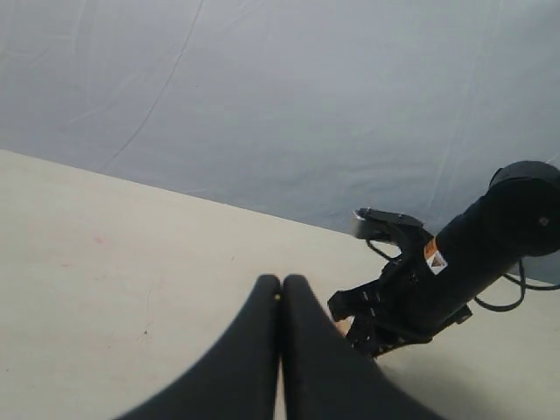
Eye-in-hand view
Input: If you measured straight from the surface at (44, 332) to the surface at (92, 379) with a ruler, what would you get? Measure in centimetres. Number only.
Output: 6.3
Input: Identify whichever of the surface at (405, 261) and the surface at (65, 377) lies farther from the camera.
Output: surface at (405, 261)
Input: How much distance separates the camera from the surface at (92, 379)? Measure in centimetres. Number only.
Output: 33.9
Input: At what distance from the camera does the surface at (265, 225) appear? Measure in centimetres. Number only.
Output: 71.2
Input: how far apart the surface at (143, 117) and the surface at (405, 261)
Measure in centimetres. Number only.
Output: 57.2
